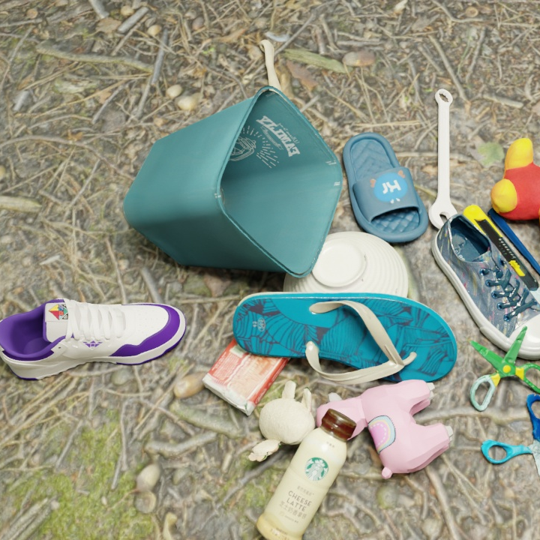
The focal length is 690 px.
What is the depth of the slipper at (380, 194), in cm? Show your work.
Edges: (357, 134), (405, 242)
Actual span across the view ≈ 17.8 cm
Apparent span = √((405 − 357)² + (242 − 134)²) = 118 px
Distance from the camera = focal length × actual span / apparent span = 690 × 17.8 / 118 = 104.1 cm
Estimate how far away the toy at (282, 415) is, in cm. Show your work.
Edges: (311, 392), (249, 459)
Actual span across the view ≈ 11.4 cm
Apparent span = √((311 − 249)² + (459 − 392)²) = 91 px
Distance from the camera = focal length × actual span / apparent span = 690 × 11.4 / 91 = 86.4 cm
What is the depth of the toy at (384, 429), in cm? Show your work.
Edges: (317, 425), (433, 385)
Actual span across the view ≈ 15.2 cm
Apparent span = √((433 − 317)² + (425 − 385)²) = 123 px
Distance from the camera = focal length × actual span / apparent span = 690 × 15.2 / 123 = 85.3 cm
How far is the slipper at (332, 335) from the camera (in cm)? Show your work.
Edges: (236, 307), (457, 351)
Actual span across the view ≈ 28.5 cm
Apparent span = √((457 − 236)² + (351 − 307)²) = 225 px
Distance from the camera = focal length × actual span / apparent span = 690 × 28.5 / 225 = 87.4 cm
